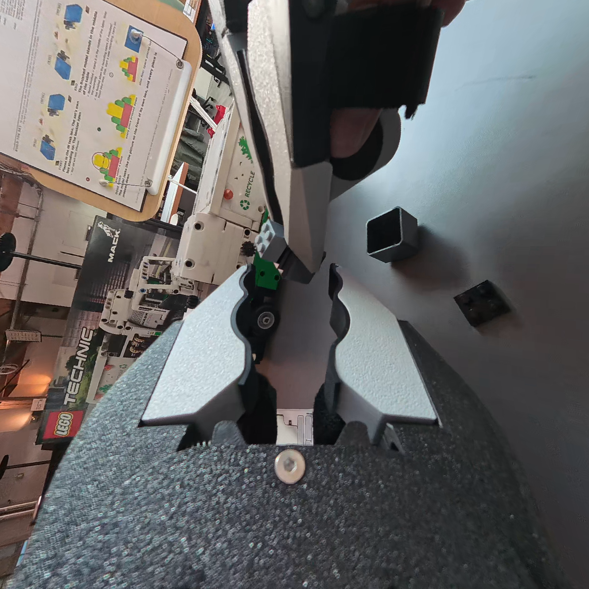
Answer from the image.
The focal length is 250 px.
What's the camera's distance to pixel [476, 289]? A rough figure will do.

5 inches

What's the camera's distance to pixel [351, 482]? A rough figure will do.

2 inches

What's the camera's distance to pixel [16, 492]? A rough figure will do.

180 inches

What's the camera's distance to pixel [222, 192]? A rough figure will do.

8 inches

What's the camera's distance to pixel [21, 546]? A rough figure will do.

185 inches

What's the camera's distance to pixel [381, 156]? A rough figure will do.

4 inches

